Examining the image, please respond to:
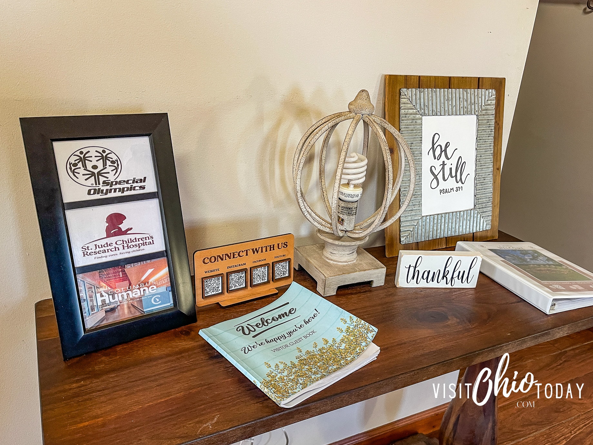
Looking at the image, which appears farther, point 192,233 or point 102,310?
point 192,233

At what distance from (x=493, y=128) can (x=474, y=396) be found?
2.23 ft

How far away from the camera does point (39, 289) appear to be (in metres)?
0.82

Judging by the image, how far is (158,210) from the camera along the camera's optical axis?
2.33ft

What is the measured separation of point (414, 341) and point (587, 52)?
185 centimetres

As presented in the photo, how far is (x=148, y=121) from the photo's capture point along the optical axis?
2.23ft

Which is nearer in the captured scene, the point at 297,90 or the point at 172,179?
the point at 172,179

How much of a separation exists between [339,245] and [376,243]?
27 cm

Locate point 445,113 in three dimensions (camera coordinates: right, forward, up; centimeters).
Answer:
(35, 101, 25)

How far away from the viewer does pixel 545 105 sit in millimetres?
2130

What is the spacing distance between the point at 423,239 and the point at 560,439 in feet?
3.47

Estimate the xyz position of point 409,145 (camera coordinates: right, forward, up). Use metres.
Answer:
(0.26, 0.98, 0.17)

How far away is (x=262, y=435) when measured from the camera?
120cm

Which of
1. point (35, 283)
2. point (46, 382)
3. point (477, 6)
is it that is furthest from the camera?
point (477, 6)

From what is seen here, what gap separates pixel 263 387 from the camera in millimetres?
611

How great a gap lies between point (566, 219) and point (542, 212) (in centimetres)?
14

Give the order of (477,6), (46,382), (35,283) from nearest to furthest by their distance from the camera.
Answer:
(46,382) → (35,283) → (477,6)

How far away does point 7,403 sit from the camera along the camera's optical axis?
0.87m

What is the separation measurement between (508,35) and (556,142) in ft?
4.14

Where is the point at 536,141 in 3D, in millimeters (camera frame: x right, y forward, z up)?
(1226, 2196, 411)

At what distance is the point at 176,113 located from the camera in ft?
2.63

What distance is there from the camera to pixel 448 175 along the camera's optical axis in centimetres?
105
